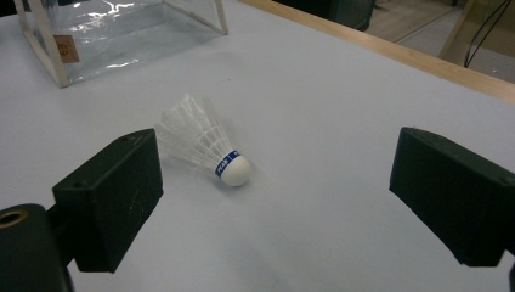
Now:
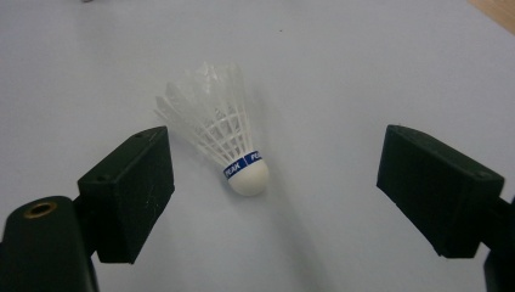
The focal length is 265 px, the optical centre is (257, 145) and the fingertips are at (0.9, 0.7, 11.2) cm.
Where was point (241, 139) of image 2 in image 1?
[223, 142]
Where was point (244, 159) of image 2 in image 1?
[229, 156]
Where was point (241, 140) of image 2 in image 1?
[223, 143]
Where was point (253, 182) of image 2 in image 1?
[239, 172]
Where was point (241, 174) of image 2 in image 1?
[229, 167]
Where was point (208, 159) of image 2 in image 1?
[200, 171]
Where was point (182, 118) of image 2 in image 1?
[177, 135]
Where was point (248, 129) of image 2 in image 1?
[226, 137]
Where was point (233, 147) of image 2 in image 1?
[219, 150]
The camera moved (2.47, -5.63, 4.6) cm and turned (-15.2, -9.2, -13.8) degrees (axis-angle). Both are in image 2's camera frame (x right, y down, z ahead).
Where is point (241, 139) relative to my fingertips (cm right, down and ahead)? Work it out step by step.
Same point in image 1: (223, 142)
Lens distortion: small
Without the rotation = (223, 142) rotated by (15.2, 9.2, 13.8) degrees = (276, 67)
Parallax in y = 67 - 139 = -72 px
Pixels from centre = 67 - 145 = -78 px
Depth = (focal length * move down - pixels from centre * move ahead) / parallax = (265 * (-5.63) - (-78) * 4.6) / (-72) = (-1491.95 - (-358.8)) / (-72) = -1133.15 / (-72) = 15.7 cm
Right of the camera = (x - centre x) * depth / focal length = (241 - 257) * 15.7 / 265 = -0.9 cm
Down from the camera = (y - centre y) * depth / focal length = (139 - 145) * 15.7 / 265 = -0.4 cm
Offset = (right, down, depth) - fingertips = (-0.9, -0.4, 15.7) - (0.9, 0.7, 11.2) = (-1.8, -1.1, 4.5) cm
Between the fingers? no
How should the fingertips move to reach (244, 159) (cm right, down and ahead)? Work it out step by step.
Same point in image 1: (229, 156)
Lens distortion: small
Without the rotation = (229, 156) rotated by (15.2, 9.2, 13.8) degrees = (278, 83)
Parallax in y = 83 - 159 = -76 px
Pixels from centre = 83 - 145 = -62 px
Depth = (focal length * move down - pixels from centre * move ahead) / parallax = (265 * (-5.63) - (-62) * 4.6) / (-76) = (-1491.95 - (-285.2)) / (-76) = -1206.75 / (-76) = 15.9 cm
Right of the camera = (x - centre x) * depth / focal length = (244 - 257) * 15.9 / 265 = -0.8 cm
Down from the camera = (y - centre y) * depth / focal length = (159 - 145) * 15.9 / 265 = 0.8 cm
Offset = (right, down, depth) - fingertips = (-0.8, 0.8, 15.9) - (0.9, 0.7, 11.2) = (-1.7, 0.1, 4.7) cm
Between the fingers? no
